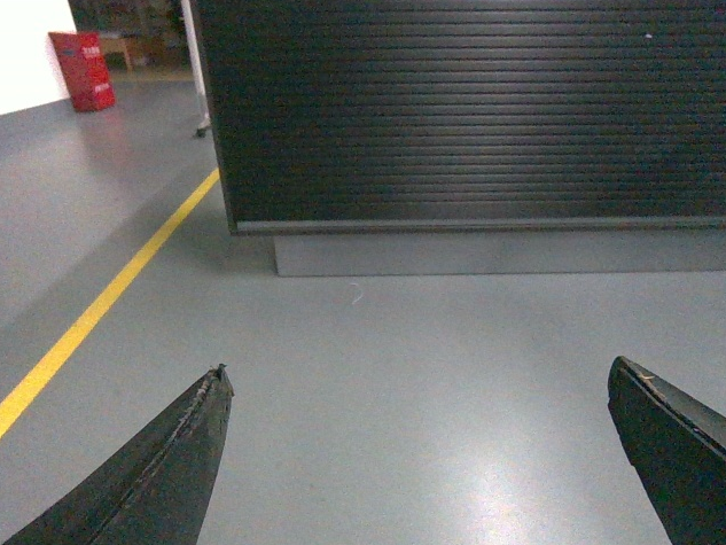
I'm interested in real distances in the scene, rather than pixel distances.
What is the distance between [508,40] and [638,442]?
100.8cm

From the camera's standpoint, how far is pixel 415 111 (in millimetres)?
990

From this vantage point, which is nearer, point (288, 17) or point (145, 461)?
point (145, 461)

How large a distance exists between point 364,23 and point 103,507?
100.2 centimetres

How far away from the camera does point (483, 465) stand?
2.435ft

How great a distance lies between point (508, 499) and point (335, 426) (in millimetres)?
309

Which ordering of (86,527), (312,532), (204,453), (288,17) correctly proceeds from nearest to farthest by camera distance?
(86,527), (204,453), (312,532), (288,17)

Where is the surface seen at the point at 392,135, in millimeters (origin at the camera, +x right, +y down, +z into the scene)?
(65, -298, 1012)

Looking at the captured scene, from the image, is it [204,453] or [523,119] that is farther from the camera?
[523,119]

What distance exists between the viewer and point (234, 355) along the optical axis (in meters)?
0.993

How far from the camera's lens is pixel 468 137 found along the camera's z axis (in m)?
1.012

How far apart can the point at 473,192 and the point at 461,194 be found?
0.088ft

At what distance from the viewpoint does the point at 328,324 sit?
1.077m

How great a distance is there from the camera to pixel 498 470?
0.731 m

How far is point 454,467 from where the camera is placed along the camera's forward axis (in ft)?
2.425

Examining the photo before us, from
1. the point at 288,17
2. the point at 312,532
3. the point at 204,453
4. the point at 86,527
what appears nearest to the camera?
the point at 86,527

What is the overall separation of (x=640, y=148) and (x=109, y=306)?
4.318 feet

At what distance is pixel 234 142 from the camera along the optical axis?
40.77 inches

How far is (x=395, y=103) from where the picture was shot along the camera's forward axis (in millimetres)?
982

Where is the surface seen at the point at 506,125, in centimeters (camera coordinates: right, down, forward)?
(31.3, -32.1, 100.4)

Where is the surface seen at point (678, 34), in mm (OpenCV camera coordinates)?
(636, -480, 920)

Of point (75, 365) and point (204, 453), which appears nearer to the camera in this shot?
point (204, 453)
